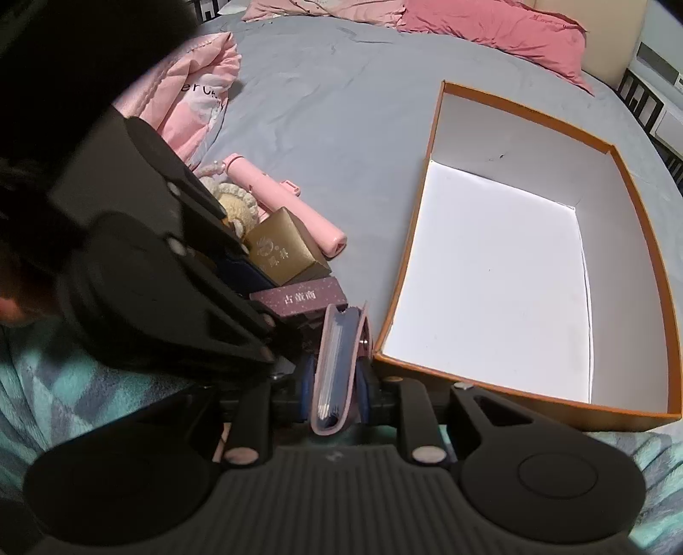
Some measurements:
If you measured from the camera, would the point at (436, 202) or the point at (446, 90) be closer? point at (446, 90)
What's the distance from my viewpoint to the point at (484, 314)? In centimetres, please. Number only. 26.5
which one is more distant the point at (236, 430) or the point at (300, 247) point at (300, 247)
